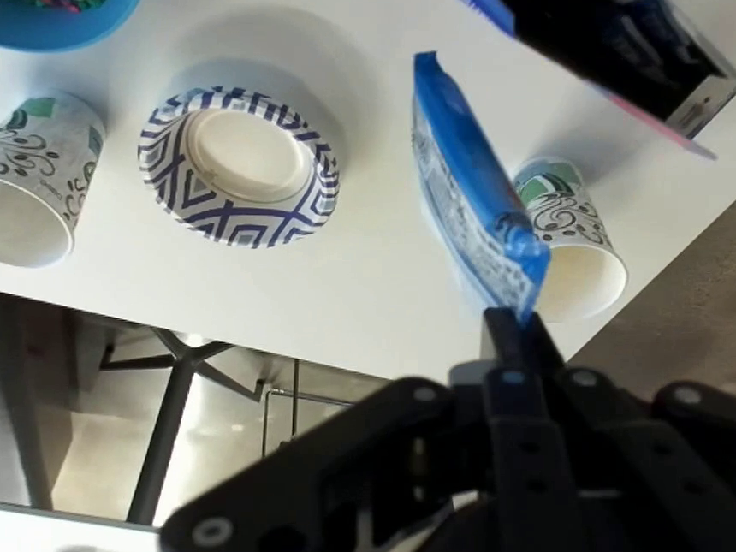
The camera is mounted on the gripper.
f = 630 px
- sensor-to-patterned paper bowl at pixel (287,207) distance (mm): 537
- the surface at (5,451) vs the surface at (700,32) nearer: surface at (700,32)
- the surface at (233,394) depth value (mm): 2287
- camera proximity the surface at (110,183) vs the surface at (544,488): surface at (544,488)
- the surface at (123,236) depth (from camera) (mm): 604
